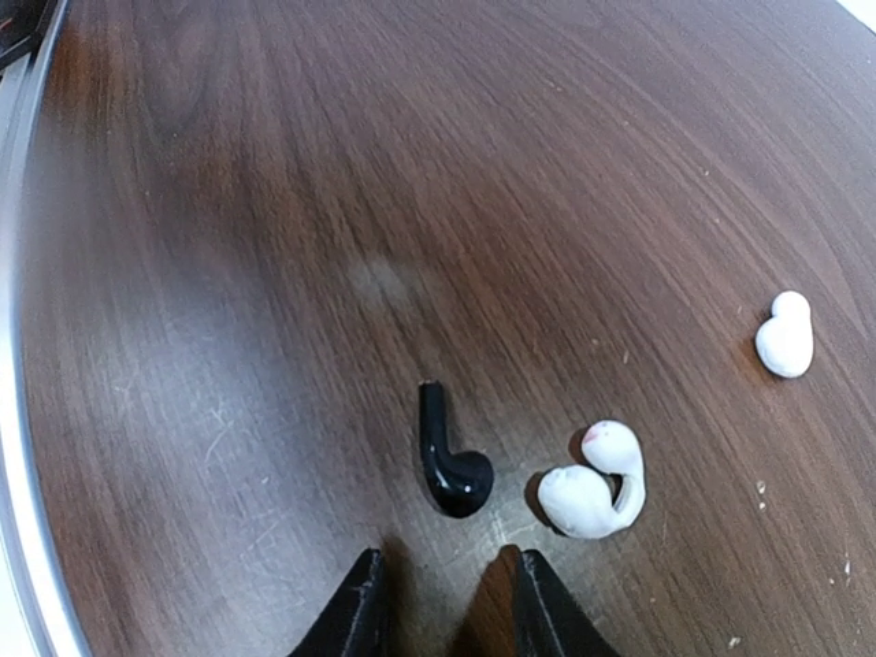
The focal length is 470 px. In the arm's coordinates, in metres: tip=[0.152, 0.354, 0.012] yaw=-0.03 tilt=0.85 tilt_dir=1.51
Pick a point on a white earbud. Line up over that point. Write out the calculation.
White earbud: pixel (589, 482)
Going straight down, the gripper lands at: (451, 572)
Error right in the picture ≈ 0.028 m
Error up in the picture ≈ 0.019 m
Picture right, in the arm's axes = (cos(yaw), sin(yaw)) = (cos(-0.03), sin(-0.03)) = (1.000, -0.030)
Picture up, in the arm's axes = (-sin(yaw), cos(yaw)) = (0.030, 1.000)
Move = error right × picture right + error up × picture up = 0.028 × (1.000, -0.030) + 0.019 × (0.030, 1.000) = (0.029, 0.018) m
Target = tip + move = (0.152, 0.354) + (0.029, 0.018) = (0.181, 0.372) m
Distance to move = √(0.029² + 0.018²) = 0.034 m
Lined up before the move (within 0.02 m)? 0.034 ≥ 0.02, so no
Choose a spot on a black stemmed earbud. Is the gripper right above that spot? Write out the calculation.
Black stemmed earbud: pixel (451, 459)
Going straight down, the gripper lands at: (451, 572)
Error right in the picture ≈ 0.000 m
Error up in the picture ≈ 0.026 m
Picture right, in the arm's axes = (cos(yaw), sin(yaw)) = (cos(-0.03), sin(-0.03)) = (1.000, -0.030)
Picture up, in the arm's axes = (-sin(yaw), cos(yaw)) = (0.030, 1.000)
Move = error right × picture right + error up × picture up = 0.000 × (1.000, -0.030) + 0.026 × (0.030, 1.000) = (0.001, 0.026) m
Target = tip + move = (0.152, 0.354) + (0.001, 0.026) = (0.153, 0.380) m
Distance to move = √(0.001² + 0.026²) = 0.026 m
Lined up (within 0.02 m)? 0.026 ≥ 0.02, so no
